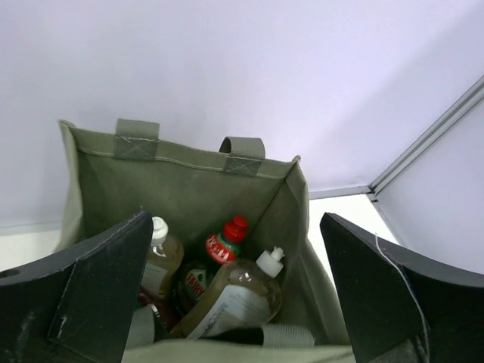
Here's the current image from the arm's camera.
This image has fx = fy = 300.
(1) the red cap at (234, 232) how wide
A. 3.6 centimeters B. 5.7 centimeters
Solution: A. 3.6 centimeters
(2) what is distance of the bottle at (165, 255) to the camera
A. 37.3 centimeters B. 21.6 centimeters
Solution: A. 37.3 centimeters
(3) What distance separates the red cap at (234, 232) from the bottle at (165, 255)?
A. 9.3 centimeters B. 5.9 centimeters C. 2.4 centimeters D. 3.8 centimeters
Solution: A. 9.3 centimeters
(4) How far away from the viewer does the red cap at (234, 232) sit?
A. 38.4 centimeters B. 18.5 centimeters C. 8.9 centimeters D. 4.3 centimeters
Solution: A. 38.4 centimeters
